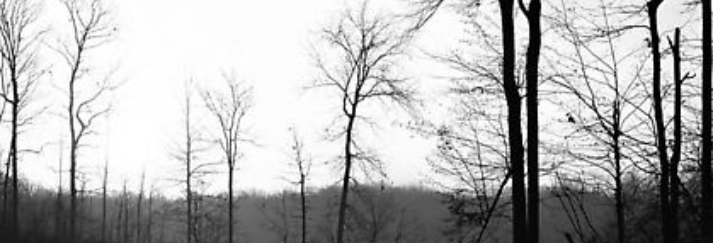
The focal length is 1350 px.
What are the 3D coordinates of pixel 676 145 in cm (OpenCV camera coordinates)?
(720, 53, 3005)

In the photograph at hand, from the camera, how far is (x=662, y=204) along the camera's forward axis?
88.8ft

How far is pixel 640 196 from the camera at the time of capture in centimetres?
3822

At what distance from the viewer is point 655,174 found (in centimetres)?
3034

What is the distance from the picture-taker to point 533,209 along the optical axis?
2761 centimetres

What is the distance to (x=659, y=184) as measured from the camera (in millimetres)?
30236

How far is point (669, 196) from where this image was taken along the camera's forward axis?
29369 millimetres

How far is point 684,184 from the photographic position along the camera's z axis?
3180 centimetres

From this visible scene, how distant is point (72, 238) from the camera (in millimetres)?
59371

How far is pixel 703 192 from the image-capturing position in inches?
1106
